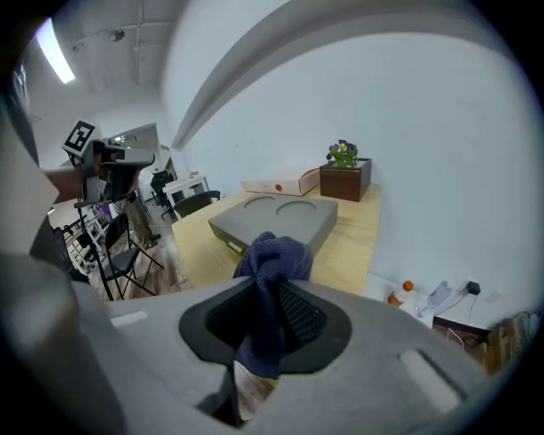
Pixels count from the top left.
distance from camera to the point at 325,114? In m, please.
Depth: 0.419 m.
distance from camera to the point at 303,297? In m, please.
Depth: 0.071 m.
distance from camera to the point at 155,253? In m, please.
Depth: 1.535 m.
